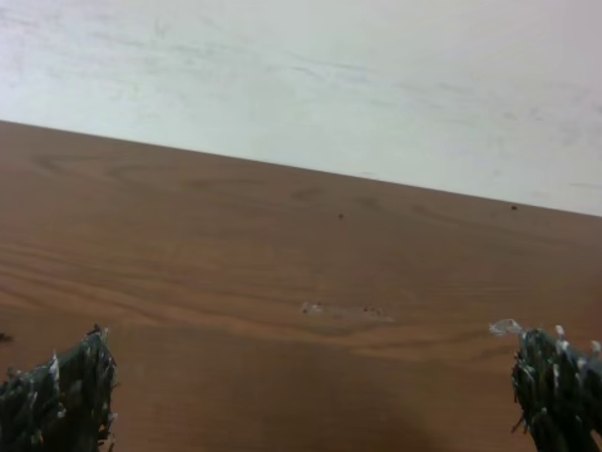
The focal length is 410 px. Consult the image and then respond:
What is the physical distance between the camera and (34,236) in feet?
1.241

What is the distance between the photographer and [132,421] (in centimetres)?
24.5

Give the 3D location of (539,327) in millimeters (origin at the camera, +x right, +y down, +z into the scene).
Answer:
(225, 95, 379)

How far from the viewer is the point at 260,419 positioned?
259mm

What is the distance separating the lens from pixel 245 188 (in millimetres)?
524

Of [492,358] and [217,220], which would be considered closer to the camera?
[492,358]

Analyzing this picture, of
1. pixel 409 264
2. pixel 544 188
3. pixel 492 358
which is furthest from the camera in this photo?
pixel 544 188

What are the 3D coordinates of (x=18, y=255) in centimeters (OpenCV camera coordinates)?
(-24.6, 2.6, 35.4)

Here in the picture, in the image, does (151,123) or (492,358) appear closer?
(492,358)

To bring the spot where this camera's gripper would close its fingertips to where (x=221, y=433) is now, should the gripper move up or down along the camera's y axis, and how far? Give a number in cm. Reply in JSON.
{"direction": "down", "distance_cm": 9.2}

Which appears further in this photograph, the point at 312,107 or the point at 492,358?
the point at 312,107

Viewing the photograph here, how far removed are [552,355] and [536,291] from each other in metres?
0.407

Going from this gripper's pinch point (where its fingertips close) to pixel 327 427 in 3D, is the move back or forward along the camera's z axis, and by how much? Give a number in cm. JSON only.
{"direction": "forward", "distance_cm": 16.6}

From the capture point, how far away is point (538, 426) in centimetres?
8.0

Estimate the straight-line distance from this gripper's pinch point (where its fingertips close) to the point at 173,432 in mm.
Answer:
190

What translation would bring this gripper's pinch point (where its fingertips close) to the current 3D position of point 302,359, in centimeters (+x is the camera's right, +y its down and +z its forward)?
(0.1, 6.5, 21.0)

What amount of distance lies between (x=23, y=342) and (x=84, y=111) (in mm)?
398

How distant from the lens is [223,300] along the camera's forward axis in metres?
0.346

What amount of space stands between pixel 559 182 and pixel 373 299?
16.28 inches

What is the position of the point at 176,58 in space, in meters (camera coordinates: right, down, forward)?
(-0.164, -0.220, 0.534)

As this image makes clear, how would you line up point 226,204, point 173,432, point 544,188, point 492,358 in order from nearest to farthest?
point 173,432
point 492,358
point 226,204
point 544,188

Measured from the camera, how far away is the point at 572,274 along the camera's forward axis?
1.548 ft

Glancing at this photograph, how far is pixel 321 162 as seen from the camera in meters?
0.598

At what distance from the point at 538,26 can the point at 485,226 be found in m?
0.257

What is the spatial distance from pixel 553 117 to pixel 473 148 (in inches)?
4.40

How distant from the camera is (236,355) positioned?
29.9cm

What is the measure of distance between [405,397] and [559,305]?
23.2 centimetres
